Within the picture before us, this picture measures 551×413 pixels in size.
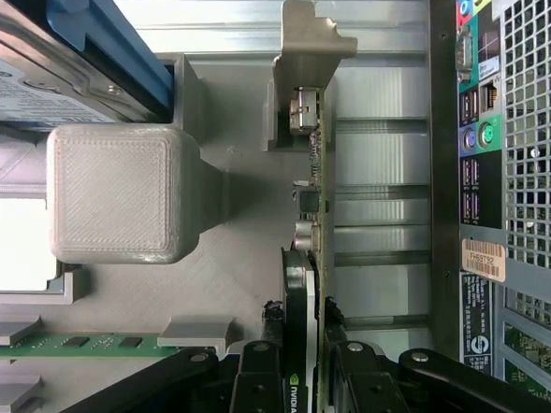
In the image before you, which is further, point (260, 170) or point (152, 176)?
point (260, 170)

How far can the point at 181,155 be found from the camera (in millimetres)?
72

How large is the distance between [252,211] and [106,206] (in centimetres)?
14.3

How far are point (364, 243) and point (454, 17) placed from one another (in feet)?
0.441

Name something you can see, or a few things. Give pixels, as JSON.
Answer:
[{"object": "gpu", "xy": [311, 181]}]

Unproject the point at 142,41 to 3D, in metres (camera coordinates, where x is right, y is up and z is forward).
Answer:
(-0.048, 0.059, 0.132)

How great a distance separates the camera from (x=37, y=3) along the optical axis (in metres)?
0.078

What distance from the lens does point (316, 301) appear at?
5.28 inches

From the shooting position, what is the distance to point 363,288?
8.58 inches

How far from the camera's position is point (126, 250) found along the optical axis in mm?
70

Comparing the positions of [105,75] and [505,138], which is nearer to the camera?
[105,75]

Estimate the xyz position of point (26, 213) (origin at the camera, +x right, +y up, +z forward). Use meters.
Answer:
(-0.131, -0.004, 0.195)

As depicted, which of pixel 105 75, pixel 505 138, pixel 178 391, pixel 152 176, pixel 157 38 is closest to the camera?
pixel 152 176

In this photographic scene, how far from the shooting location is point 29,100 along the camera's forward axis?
0.461ft

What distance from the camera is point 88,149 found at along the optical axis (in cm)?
7.0

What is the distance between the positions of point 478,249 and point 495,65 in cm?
8.8

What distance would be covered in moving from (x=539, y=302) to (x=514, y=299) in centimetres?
2.6

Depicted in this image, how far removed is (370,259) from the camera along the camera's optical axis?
8.57 inches
